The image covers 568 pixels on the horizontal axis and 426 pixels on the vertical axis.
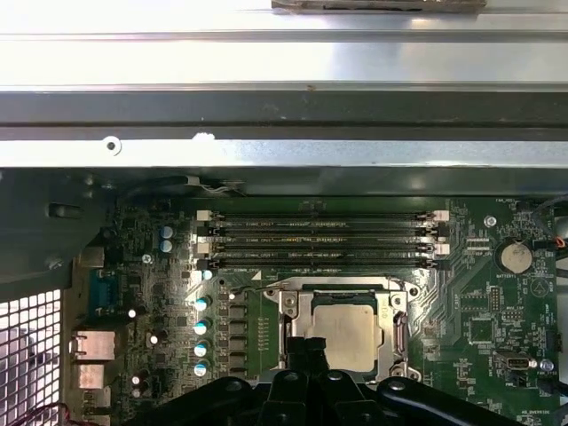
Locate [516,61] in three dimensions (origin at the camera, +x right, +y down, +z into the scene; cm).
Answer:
(17.9, -11.8, 26.5)

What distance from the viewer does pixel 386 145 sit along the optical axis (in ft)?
0.280

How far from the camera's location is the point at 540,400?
229mm

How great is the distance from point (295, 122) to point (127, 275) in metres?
0.192

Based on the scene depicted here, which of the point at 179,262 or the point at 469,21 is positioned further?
the point at 469,21

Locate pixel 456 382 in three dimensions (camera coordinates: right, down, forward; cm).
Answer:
(11.5, 10.9, 22.9)

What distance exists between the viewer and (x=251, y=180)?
0.197 meters

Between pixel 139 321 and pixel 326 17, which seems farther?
pixel 326 17

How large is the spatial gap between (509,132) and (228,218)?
17.4 centimetres

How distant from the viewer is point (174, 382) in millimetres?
230

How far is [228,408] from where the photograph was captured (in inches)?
3.94

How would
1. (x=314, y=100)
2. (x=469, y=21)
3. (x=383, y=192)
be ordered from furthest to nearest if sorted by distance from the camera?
(x=469, y=21)
(x=383, y=192)
(x=314, y=100)

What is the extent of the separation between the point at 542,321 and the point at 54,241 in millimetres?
290

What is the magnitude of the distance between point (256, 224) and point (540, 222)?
0.619 ft

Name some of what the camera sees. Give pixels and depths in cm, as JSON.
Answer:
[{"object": "silvery cpu cover", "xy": [345, 290], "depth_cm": 22.8}]

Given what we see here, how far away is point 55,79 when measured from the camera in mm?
262

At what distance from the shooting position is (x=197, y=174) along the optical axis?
187 mm

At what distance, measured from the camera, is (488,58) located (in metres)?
0.265
